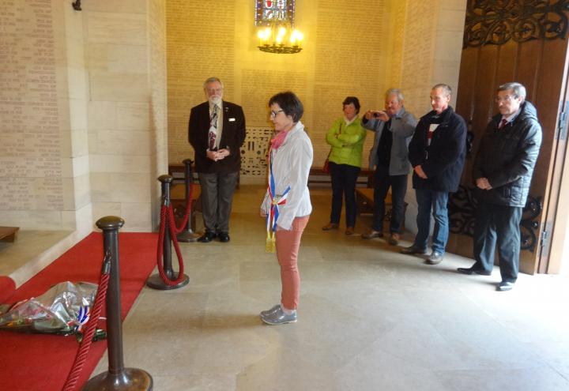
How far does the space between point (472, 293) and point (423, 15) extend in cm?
355

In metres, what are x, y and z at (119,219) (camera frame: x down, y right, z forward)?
(0.12, -0.83, 2.22)

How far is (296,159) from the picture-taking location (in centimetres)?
277

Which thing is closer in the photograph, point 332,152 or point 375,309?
point 375,309

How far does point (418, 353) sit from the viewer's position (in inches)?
110

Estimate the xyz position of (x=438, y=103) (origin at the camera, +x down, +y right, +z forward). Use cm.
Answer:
(-89, 150, 427)

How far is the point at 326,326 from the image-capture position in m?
3.12

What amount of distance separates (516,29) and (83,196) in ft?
15.8

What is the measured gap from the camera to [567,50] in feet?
12.6

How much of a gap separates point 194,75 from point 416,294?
265 inches

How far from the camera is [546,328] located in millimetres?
3199

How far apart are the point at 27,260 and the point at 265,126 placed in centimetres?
607

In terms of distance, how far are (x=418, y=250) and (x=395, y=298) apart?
1284 mm

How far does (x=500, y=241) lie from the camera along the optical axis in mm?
3918

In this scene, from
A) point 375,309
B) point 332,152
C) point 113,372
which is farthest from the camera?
point 332,152

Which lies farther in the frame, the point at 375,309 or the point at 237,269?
the point at 237,269

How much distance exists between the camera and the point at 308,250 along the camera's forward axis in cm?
484

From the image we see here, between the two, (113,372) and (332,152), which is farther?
(332,152)

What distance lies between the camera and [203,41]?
8.76 metres

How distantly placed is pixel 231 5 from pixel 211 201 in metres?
5.41

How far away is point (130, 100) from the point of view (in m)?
4.99

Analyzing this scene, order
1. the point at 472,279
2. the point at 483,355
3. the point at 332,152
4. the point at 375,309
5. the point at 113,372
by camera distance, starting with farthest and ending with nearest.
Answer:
1. the point at 332,152
2. the point at 472,279
3. the point at 375,309
4. the point at 483,355
5. the point at 113,372

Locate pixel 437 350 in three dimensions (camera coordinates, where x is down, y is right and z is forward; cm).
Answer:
(100, 99, 284)
